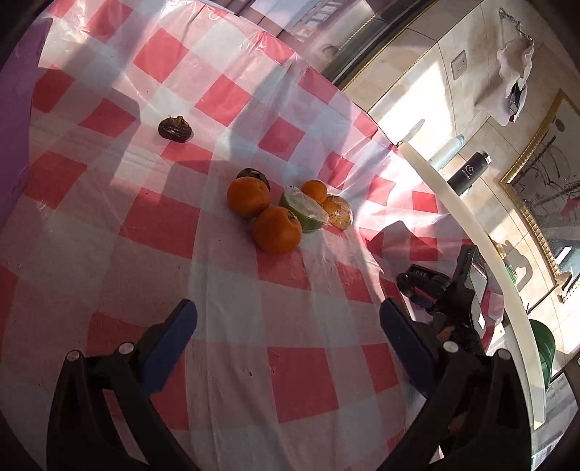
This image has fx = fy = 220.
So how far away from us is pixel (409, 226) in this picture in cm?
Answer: 39.9
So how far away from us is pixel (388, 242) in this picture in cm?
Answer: 40.8
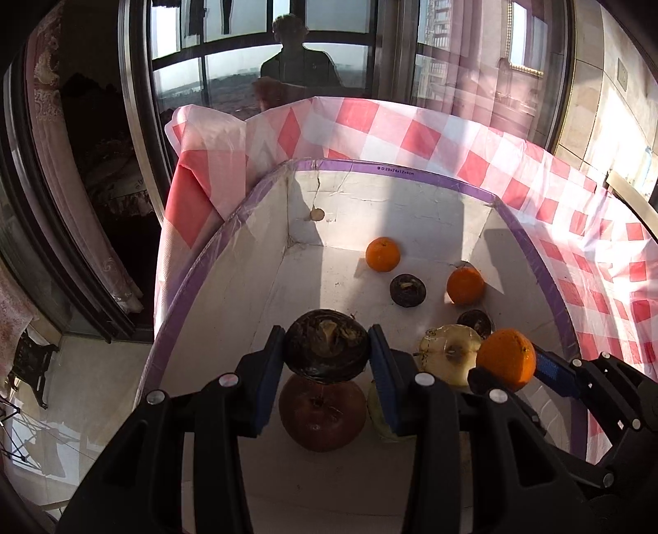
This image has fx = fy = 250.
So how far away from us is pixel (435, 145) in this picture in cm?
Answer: 36.0
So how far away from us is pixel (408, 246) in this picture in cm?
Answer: 30.9
